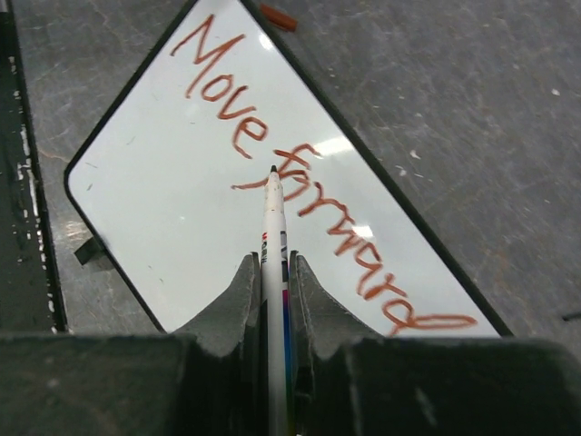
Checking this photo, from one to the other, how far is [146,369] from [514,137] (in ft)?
1.599

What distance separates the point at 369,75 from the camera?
419 mm

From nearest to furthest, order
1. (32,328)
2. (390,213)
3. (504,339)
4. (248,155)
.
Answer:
(504,339), (390,213), (248,155), (32,328)

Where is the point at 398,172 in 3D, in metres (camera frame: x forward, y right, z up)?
(0.400, 0.110, 0.046)

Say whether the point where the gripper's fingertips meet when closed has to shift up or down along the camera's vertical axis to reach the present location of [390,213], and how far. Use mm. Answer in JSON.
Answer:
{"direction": "up", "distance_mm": 20}

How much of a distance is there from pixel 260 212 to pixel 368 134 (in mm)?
199

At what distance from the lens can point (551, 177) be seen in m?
0.430

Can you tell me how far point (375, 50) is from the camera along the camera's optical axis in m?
0.427

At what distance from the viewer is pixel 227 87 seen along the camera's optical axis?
9.55 inches

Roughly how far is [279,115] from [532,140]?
34.3cm

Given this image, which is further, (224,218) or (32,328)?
(32,328)

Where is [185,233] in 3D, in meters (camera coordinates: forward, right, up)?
(0.275, -0.074, -0.011)

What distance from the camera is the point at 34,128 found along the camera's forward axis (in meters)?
0.347

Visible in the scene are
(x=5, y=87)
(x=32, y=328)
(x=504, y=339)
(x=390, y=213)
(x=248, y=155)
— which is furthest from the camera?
(x=5, y=87)

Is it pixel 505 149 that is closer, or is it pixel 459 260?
pixel 459 260

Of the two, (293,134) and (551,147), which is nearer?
(293,134)

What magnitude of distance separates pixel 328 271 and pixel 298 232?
1.16 inches

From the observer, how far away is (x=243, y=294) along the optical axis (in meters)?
0.098

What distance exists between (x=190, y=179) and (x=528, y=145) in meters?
0.374

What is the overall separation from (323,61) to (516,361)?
16.51 inches

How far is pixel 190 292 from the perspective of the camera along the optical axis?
0.283 meters

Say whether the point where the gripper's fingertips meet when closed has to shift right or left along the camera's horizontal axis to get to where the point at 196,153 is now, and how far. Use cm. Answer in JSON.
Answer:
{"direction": "left", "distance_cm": 5.8}

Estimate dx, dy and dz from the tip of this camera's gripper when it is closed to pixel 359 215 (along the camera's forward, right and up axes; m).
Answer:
(0.075, 0.043, 0.019)

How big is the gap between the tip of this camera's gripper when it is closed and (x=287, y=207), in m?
0.095

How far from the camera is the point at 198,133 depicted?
0.843 ft

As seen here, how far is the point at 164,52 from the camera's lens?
256 millimetres

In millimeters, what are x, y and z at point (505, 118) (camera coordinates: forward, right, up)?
(437, 238, 110)
